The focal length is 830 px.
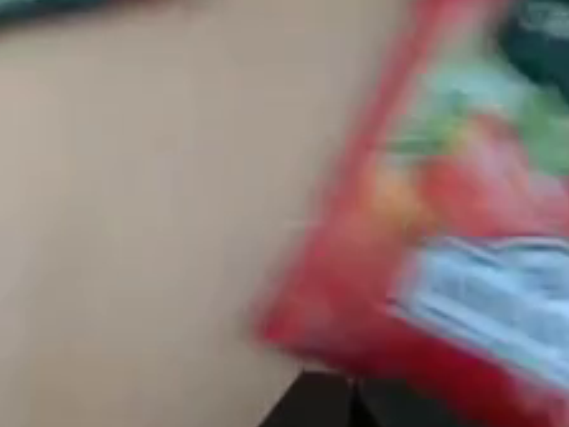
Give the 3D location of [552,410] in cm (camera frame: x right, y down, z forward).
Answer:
(3.3, 2.4, 10.1)

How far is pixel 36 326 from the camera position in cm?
11.7

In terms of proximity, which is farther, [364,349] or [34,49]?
[34,49]

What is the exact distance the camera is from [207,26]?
126 mm

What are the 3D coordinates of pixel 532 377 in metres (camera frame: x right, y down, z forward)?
(0.031, 0.020, 0.102)

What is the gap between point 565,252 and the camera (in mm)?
106

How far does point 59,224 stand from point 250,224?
28 millimetres

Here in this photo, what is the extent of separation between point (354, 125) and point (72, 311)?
48mm

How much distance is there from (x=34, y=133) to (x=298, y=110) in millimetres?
40

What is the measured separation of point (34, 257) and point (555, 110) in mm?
75

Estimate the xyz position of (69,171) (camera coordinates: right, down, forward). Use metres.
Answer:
(-0.032, -0.006, 0.122)

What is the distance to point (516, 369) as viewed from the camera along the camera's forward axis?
0.103 m

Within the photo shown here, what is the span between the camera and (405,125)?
116 mm

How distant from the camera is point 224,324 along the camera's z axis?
11.4 cm

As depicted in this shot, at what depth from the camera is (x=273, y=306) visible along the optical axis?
11.3 cm

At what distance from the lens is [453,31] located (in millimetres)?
119

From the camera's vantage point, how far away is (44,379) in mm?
115

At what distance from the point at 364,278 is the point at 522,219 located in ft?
0.071

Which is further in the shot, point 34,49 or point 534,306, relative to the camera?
point 34,49
